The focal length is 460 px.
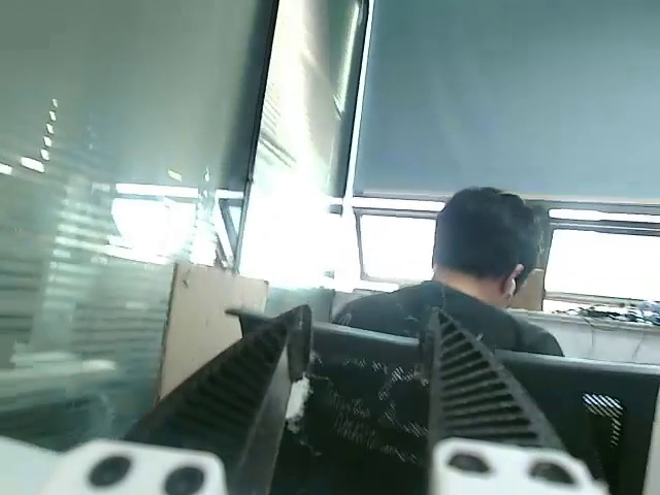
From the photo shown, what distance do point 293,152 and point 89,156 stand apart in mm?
1022

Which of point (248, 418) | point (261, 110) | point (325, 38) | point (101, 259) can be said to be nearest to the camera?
point (248, 418)

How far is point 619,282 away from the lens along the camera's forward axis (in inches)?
89.42

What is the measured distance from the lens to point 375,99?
269.4 centimetres

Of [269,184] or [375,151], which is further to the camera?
[375,151]

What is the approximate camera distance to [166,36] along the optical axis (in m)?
1.22

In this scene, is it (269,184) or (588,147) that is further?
(588,147)

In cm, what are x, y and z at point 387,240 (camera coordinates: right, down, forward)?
(27.4, -3.9, 264.6)

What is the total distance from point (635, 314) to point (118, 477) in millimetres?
2624

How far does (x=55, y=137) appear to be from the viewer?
0.94 meters

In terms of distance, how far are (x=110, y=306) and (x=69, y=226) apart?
0.712 feet

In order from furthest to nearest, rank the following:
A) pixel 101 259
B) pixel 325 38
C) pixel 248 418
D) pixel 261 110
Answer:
pixel 325 38 > pixel 261 110 > pixel 101 259 > pixel 248 418

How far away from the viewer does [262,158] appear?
67.36 inches

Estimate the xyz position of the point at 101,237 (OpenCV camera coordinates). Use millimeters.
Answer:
(-536, -22, 1054)

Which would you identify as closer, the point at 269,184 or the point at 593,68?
the point at 269,184

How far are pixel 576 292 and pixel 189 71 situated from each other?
2030 mm

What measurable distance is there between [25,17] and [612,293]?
247.3 cm

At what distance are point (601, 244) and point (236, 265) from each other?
1.80 meters

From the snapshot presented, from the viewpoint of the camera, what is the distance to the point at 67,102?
3.152 ft

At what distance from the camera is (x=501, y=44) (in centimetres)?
251.0

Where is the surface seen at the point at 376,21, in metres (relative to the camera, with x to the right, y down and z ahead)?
(0.222, -1.330, 2.741)

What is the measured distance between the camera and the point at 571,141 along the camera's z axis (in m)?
2.35

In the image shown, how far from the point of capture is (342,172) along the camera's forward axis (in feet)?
8.37
